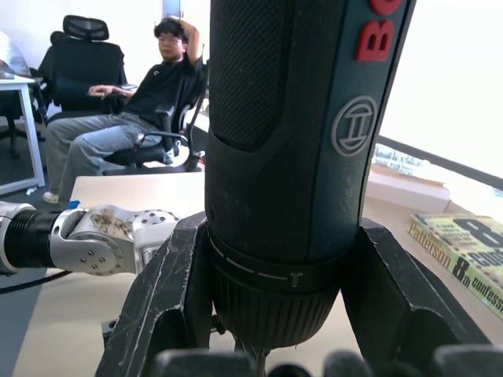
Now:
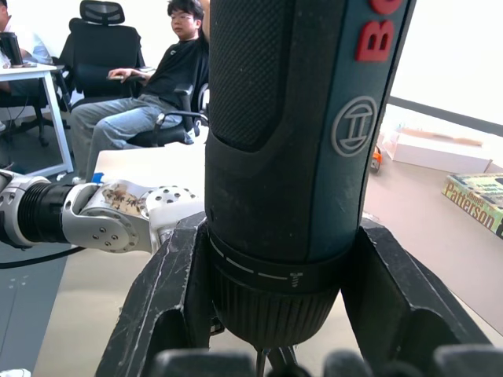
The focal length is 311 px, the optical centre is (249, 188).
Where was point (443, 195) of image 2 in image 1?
[407, 233]
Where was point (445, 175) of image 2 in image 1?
[409, 214]
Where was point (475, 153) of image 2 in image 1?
[436, 193]
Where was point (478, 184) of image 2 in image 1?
[437, 224]
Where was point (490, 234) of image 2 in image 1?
[447, 273]
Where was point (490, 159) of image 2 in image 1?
[450, 199]
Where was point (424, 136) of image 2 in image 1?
[392, 174]
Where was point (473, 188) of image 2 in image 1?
[433, 229]
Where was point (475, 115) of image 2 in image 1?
[438, 153]
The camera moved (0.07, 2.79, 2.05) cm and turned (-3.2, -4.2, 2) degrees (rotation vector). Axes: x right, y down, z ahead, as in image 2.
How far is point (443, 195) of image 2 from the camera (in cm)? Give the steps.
Same point in image 1: (407, 233)
Lens distortion: small
Without the rotation = (407, 233) rotated by (3.2, 4.2, -2) degrees = (437, 211)
Shift in y = 211 - 195 = 16 px
Pixels from centre = 211 - 188 = 23 px
Depth = (focal length · move down - pixels from centre · move ahead) / shift = (311 · 2.79 - 23 · 2.05) / 16 = (867.69 - 47.15) / 16 = 820.54 / 16 = 51.3 cm
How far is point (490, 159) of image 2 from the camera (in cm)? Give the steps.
Same point in image 1: (450, 199)
Lens distortion: too large to triangulate
Depth ≈ 57.3 cm
